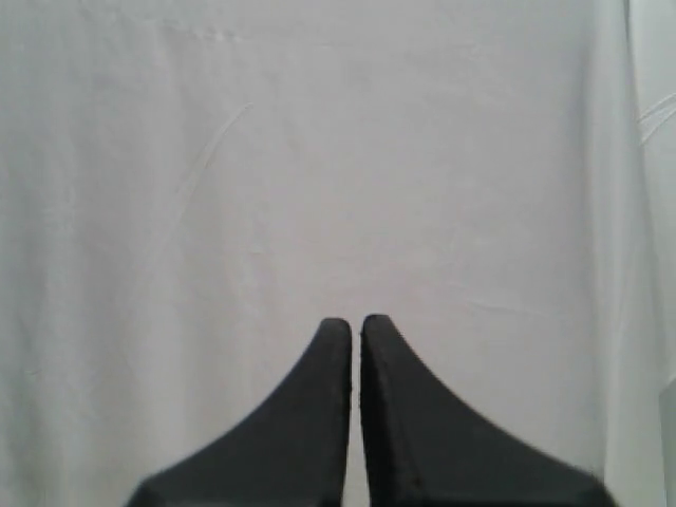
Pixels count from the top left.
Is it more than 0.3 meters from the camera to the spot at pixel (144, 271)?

yep

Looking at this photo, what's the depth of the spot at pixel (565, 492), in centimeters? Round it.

5 centimeters

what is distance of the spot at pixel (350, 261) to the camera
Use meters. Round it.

0.75 meters

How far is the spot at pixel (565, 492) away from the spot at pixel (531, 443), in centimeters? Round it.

77 centimeters

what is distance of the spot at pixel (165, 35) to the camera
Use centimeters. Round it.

80 centimeters

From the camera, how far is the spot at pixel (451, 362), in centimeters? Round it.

73 centimeters

